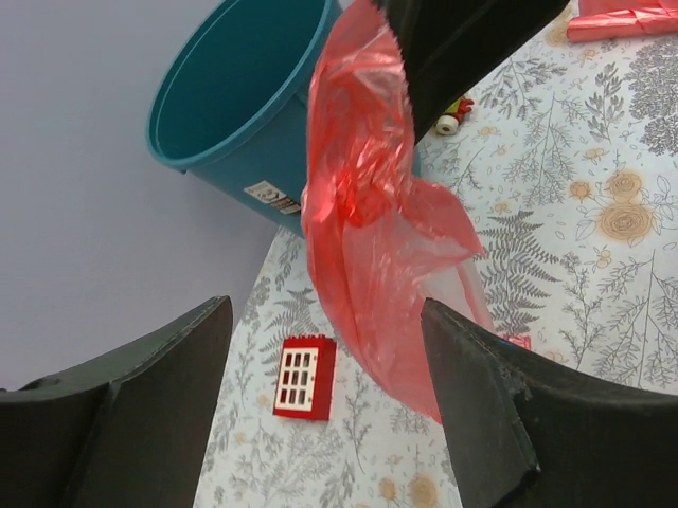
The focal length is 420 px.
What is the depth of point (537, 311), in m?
0.416
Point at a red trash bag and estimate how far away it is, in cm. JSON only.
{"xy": [392, 240], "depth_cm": 15.4}
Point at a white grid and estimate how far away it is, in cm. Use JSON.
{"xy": [295, 378], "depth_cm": 50.9}
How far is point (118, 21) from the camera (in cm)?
48.6
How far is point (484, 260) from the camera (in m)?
0.468
